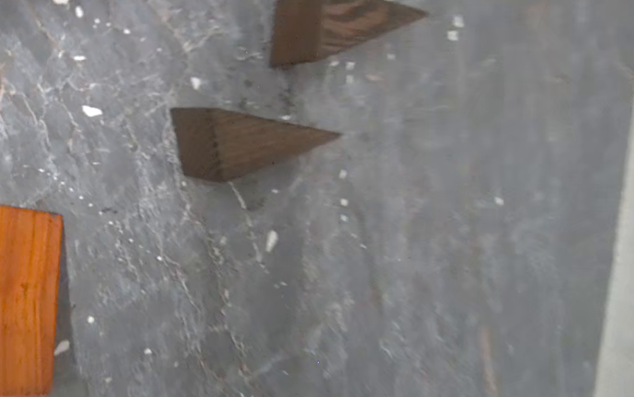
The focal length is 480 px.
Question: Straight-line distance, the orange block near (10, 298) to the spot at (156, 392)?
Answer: approx 8.3 cm

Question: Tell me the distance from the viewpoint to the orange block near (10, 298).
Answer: That's 13.3 cm.

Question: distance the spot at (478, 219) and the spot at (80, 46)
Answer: Somewhere around 25.8 cm.

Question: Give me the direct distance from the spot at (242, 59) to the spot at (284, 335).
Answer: It's about 12.4 cm.

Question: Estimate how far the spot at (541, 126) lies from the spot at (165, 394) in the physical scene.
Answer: It comes to 28.4 cm.

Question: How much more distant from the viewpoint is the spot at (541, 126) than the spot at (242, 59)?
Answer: Just about 16.4 cm.

